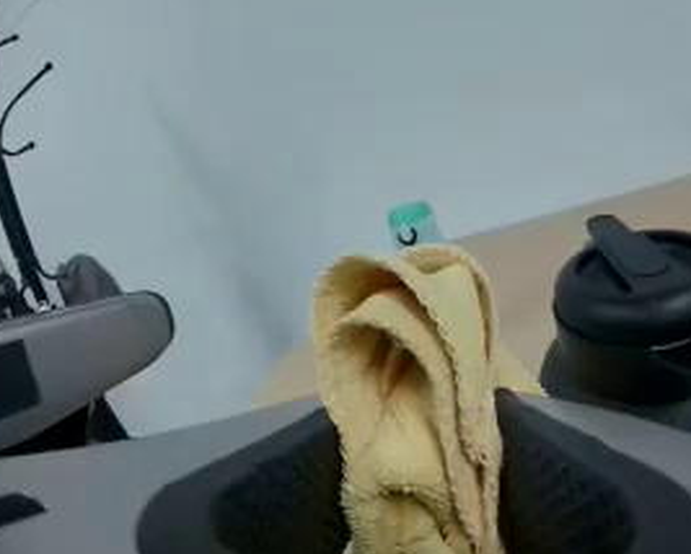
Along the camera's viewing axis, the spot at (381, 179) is one hundred seven centimetres out.
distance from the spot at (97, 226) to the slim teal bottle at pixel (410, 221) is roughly one hundred fifty-eight centimetres
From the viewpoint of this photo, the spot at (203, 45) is one hundred eleven centimetres away.
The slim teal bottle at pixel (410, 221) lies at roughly forty-eight centimetres from the camera.
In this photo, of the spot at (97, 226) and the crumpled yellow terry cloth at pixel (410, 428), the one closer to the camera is the crumpled yellow terry cloth at pixel (410, 428).
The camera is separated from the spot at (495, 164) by ninety-four centimetres.
